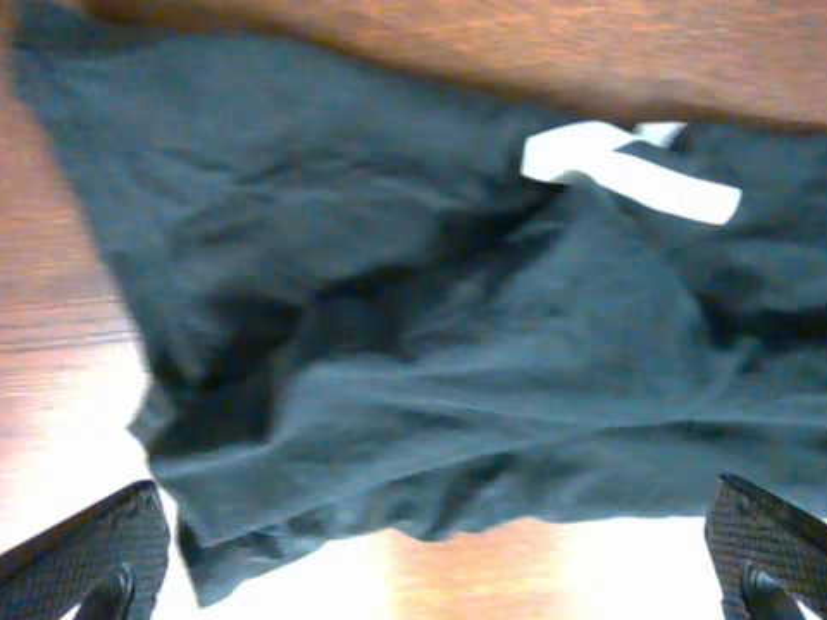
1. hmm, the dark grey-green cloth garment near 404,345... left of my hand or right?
Looks like left.
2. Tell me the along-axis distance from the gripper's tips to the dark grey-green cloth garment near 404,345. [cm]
It's 9.3 centimetres.
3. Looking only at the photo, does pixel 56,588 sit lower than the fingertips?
Yes.
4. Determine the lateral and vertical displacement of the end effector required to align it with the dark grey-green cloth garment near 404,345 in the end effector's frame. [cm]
Shift 1.2 centimetres left and 2.1 centimetres down.
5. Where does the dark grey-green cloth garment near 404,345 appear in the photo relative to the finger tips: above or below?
The dark grey-green cloth garment near 404,345 appears above the finger tips in the photo.
